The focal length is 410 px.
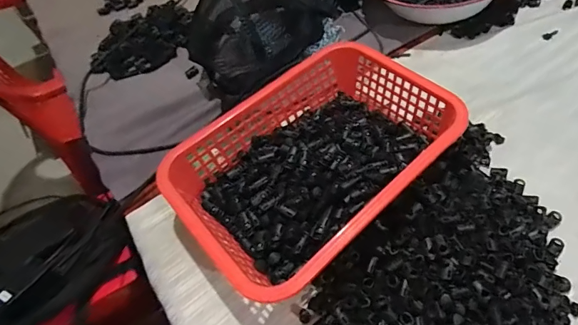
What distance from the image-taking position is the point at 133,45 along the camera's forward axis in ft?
2.341

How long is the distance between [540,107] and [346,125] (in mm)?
267

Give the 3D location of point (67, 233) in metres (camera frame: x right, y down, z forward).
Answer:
(-0.368, 0.118, 0.763)

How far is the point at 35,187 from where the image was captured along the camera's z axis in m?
1.260

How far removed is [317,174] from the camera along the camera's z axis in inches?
18.59

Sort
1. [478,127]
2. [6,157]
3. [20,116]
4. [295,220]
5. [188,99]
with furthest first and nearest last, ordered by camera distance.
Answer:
[6,157], [20,116], [188,99], [478,127], [295,220]

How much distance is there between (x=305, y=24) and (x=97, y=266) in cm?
51.5

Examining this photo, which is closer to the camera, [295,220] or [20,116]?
[295,220]

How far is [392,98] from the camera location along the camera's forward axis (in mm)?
512

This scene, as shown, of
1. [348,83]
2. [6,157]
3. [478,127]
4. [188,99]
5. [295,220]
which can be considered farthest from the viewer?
[6,157]

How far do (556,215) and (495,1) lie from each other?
0.401m

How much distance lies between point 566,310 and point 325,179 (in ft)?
0.892

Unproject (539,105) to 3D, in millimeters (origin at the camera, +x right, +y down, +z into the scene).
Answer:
(340, -76, 512)

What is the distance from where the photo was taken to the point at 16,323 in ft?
2.209

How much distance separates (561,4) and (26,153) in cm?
151.4

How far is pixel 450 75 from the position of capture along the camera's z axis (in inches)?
22.46

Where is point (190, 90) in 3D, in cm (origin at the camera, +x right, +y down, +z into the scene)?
(-14.1, -10.8, 63.1)

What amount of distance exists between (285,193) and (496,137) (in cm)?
27.4

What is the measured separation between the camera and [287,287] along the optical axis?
35.5 cm

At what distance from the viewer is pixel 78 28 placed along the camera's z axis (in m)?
0.763

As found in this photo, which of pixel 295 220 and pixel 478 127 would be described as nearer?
pixel 295 220

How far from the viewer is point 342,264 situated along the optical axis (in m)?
0.415

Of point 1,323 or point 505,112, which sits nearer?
point 505,112
